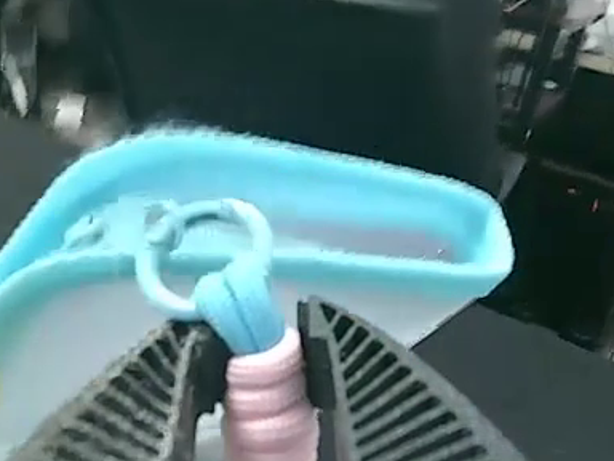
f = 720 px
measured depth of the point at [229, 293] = 5 inches
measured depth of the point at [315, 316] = 5 inches
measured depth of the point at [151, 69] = 28 inches
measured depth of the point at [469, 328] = 18 inches
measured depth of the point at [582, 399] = 16 inches
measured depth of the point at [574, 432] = 15 inches
